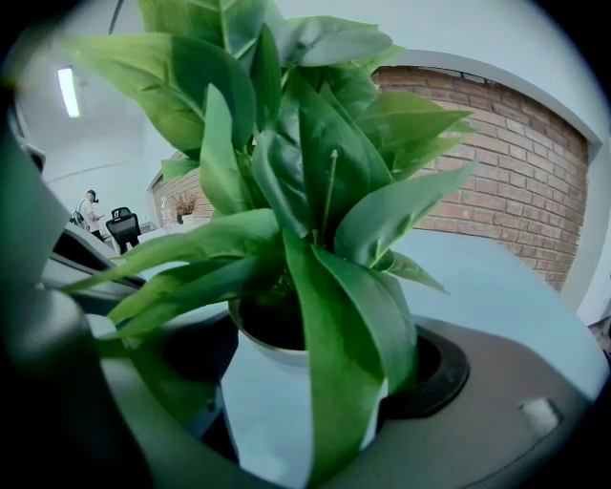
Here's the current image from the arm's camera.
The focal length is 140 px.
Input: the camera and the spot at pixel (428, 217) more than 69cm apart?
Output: Nope
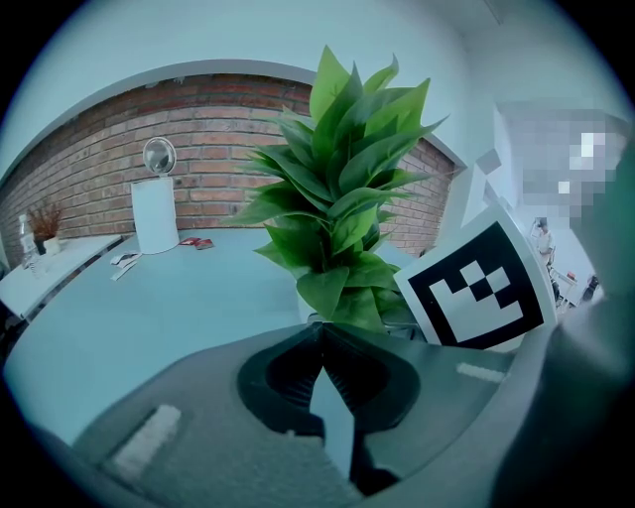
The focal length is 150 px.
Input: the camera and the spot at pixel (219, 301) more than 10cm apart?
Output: Yep
